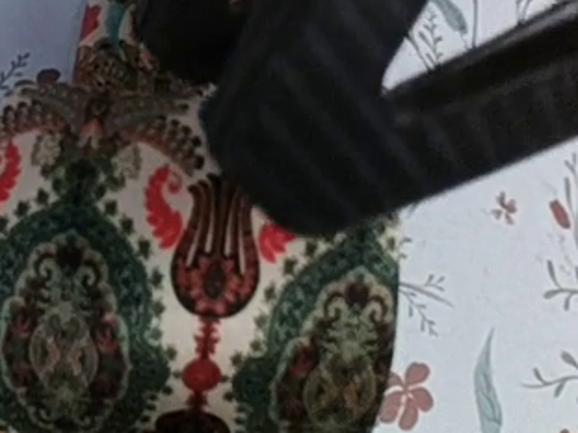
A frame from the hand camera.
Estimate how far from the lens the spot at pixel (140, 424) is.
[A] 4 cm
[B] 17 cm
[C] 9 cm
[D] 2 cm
[C] 9 cm

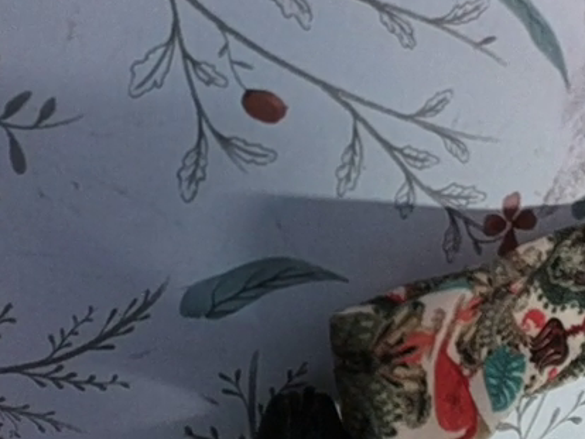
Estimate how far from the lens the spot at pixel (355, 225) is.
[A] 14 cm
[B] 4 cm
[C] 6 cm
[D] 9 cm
[D] 9 cm

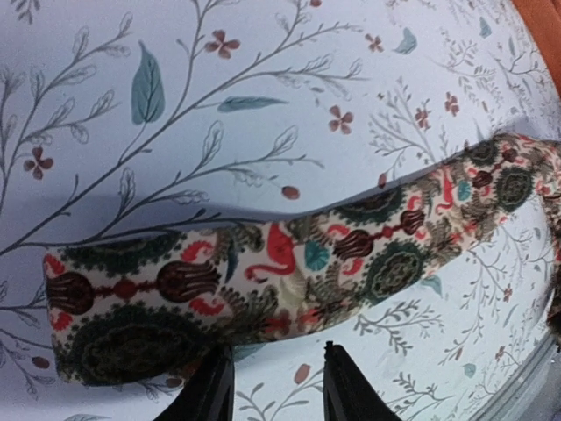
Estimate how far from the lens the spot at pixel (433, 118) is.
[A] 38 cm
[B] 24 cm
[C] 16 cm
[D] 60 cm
[C] 16 cm

